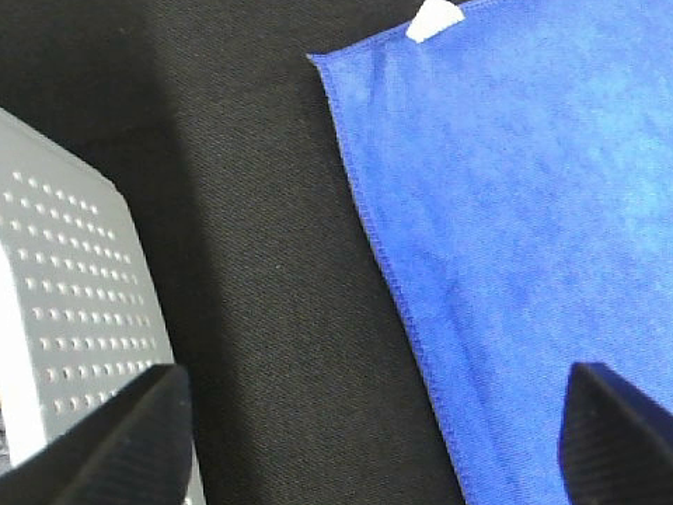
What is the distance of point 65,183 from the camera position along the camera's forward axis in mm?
299

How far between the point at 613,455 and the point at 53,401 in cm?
17.5

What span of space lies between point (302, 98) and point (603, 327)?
193mm

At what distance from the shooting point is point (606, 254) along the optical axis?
337mm

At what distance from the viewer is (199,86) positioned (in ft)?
1.234

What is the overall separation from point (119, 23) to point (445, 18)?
0.583ft

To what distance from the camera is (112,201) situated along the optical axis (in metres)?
0.344

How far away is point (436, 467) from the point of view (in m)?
0.336

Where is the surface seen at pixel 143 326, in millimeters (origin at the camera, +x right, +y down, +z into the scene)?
(-87, 33, 321)

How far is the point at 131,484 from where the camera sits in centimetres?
9.6

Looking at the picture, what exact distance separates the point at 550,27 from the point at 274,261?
0.189 m

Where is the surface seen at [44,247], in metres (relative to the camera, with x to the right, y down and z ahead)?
(-0.102, -0.002, 0.250)

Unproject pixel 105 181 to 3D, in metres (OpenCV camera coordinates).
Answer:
(-0.113, -0.035, 0.349)

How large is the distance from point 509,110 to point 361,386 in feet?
0.526

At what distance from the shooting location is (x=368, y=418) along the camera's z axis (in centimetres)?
34.3

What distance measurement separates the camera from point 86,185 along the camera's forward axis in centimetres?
32.1

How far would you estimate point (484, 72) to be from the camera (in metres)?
0.357

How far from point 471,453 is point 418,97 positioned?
0.595 ft
